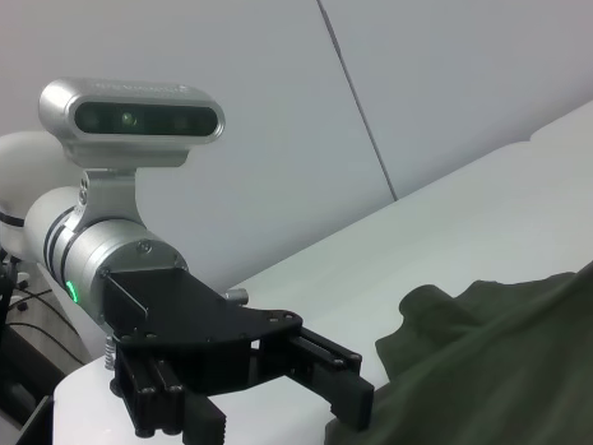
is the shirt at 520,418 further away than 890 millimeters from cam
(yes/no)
no
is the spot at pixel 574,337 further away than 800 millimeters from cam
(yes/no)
no
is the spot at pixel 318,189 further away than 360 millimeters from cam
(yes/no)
yes
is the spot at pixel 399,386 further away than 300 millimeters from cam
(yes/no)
yes
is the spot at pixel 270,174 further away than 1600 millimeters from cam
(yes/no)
no
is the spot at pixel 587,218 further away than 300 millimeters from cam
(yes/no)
yes
